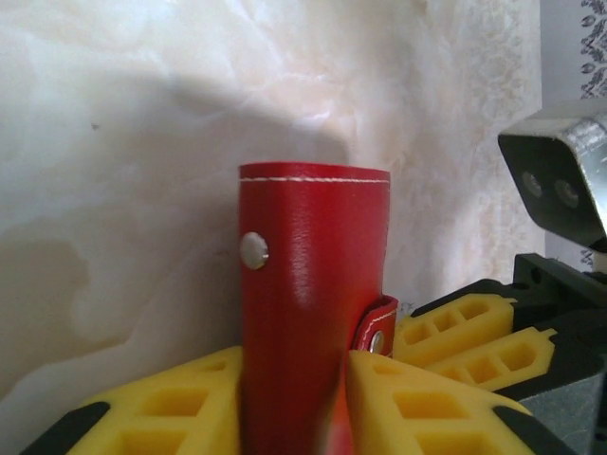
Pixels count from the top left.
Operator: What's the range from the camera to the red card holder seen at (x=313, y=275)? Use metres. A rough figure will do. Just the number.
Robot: 0.07
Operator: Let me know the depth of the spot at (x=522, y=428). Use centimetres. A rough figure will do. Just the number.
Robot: 6
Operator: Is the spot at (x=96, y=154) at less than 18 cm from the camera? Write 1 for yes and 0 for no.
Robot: 1
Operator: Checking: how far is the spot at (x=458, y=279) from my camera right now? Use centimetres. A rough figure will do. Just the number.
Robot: 24
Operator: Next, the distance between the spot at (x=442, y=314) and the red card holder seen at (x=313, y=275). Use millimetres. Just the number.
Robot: 97
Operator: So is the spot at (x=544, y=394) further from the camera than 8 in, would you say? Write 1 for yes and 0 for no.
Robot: 0
